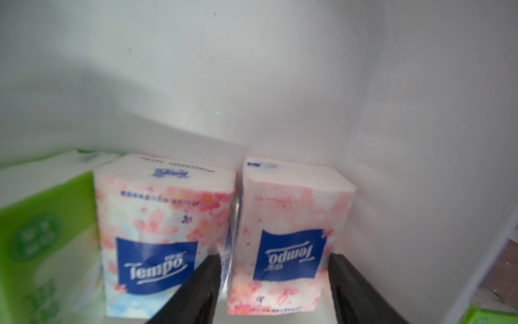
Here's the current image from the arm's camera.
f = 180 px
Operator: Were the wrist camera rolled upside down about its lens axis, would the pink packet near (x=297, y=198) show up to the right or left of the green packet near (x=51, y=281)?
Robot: Left.
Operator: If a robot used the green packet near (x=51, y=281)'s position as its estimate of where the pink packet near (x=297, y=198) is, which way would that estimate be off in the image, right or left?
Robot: Left.
